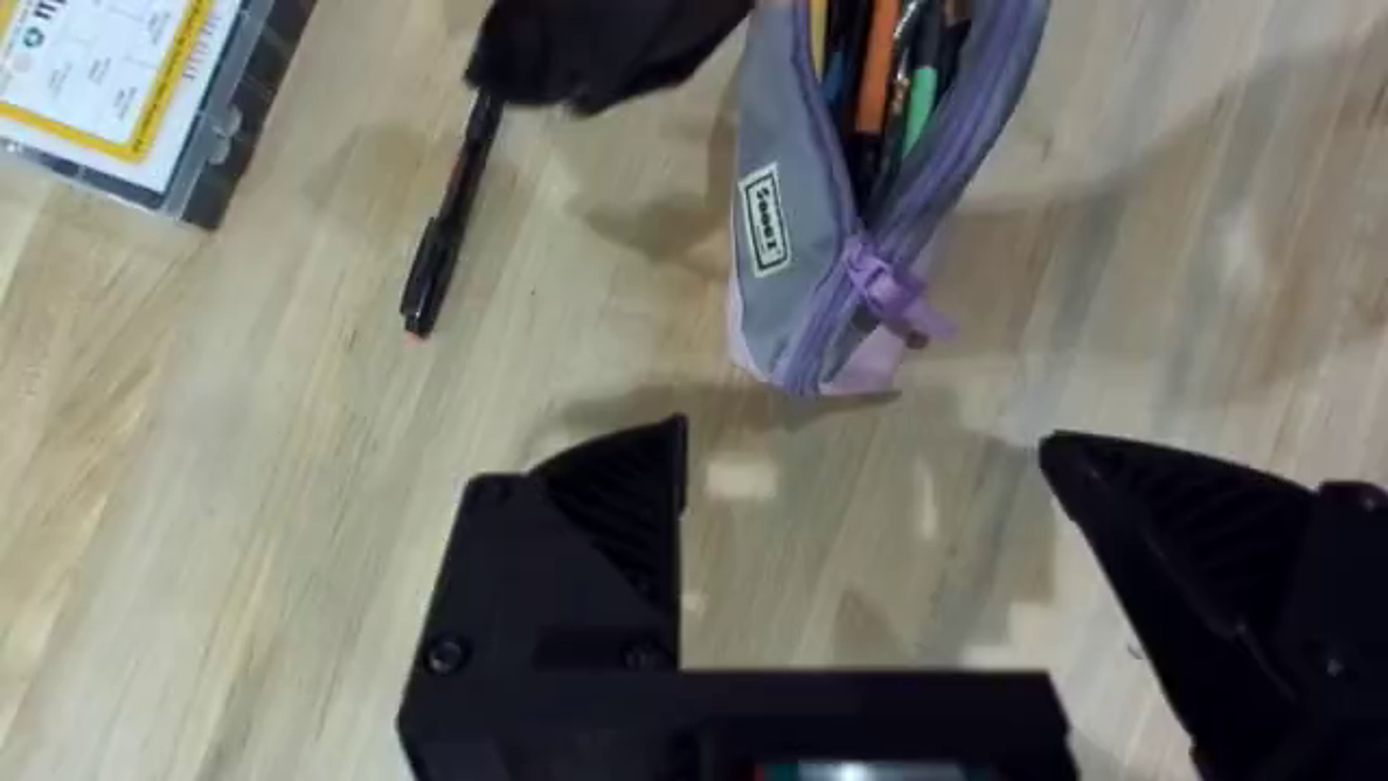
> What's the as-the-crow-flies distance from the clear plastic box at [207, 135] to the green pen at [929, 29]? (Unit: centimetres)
31.4
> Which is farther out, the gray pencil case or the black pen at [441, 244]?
black pen
